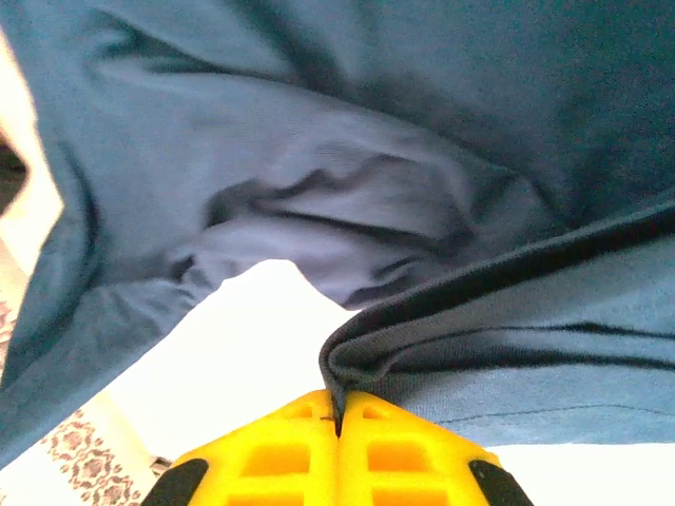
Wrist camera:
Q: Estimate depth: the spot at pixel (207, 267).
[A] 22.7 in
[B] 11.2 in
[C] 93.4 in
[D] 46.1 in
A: B
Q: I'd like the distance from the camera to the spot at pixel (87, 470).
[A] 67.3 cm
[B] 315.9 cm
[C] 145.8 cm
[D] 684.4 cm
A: A
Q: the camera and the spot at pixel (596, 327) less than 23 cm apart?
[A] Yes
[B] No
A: A
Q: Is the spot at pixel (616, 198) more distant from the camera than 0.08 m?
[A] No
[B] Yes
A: B
